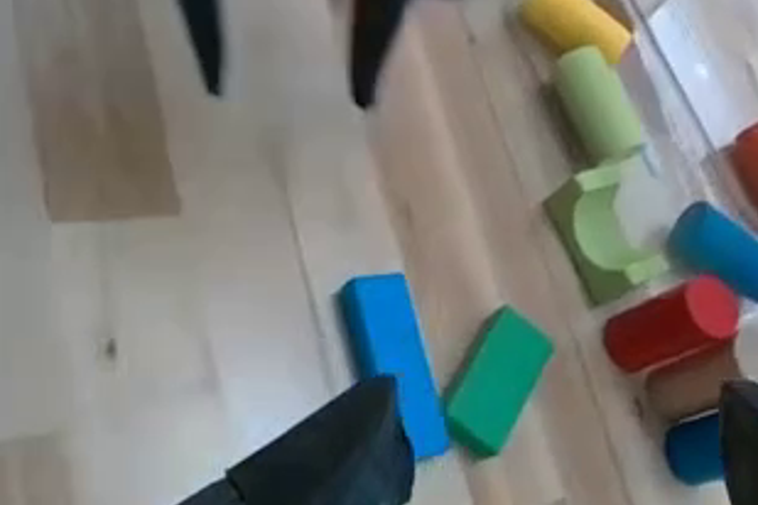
Relative to the camera, the green block at pixel column 491, row 391 sits at a depth of 33 centimetres.
The estimated width of the green block at pixel column 491, row 391 is 3 centimetres.
The longest visible dimension of the red cylinder at pixel column 666, row 329 is 6 centimetres.
Measured across, the red cylinder at pixel column 666, row 329 comes to 3 centimetres.
